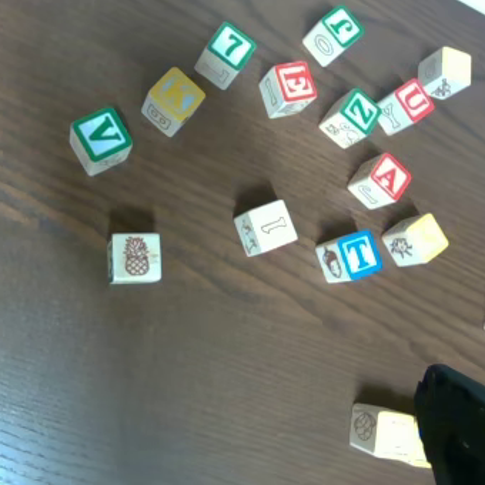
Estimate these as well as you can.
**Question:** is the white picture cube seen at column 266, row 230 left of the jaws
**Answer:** No.

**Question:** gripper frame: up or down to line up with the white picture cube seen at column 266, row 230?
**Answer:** Down.

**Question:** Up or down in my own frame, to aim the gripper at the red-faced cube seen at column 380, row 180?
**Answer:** Down.

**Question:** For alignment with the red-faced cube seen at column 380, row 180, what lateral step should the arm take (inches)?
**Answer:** Right: 5.7 inches.

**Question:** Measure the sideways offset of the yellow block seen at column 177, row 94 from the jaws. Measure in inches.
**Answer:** Left: 0.3 inches.

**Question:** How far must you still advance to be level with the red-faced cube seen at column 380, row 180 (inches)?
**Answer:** 10.3 inches.

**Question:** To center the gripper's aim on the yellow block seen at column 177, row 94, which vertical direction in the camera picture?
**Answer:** Up.

